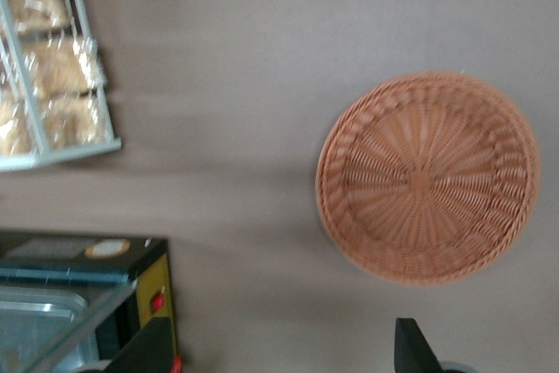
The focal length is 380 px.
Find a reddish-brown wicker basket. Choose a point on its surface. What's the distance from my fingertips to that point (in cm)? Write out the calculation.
Where the fingertips would meet: pixel (286, 323), depth ~ 16.3 cm
Reddish-brown wicker basket: pixel (427, 173), depth ~ 54.6 cm
Ahead = object depth - fingertip depth = 54.6 - 16.3 = 38.3 cm
Right of the fingertips ~ 17.5 cm
Down from the fingertips ~ -9.4 cm
Total distance = sqrt(ahead**2 + right**2 + down**2) = sqrt(38.3**2 + 17.5**2 + (-9.4)**2) = 43.1 cm
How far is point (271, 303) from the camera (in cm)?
63.9
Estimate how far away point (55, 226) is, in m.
0.633
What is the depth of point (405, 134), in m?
0.533
